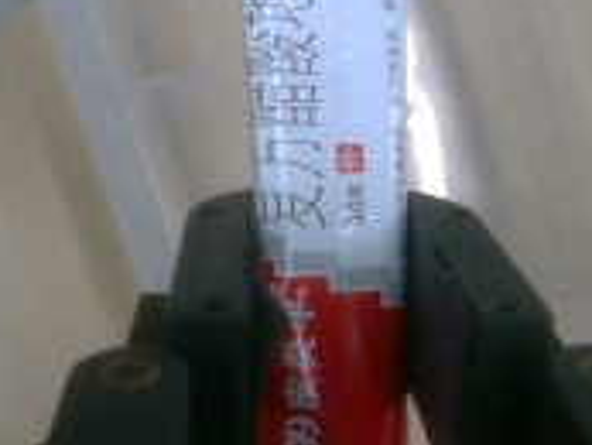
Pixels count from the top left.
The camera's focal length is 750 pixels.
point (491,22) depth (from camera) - 230 mm
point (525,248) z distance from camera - 241 mm
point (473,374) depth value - 78 mm
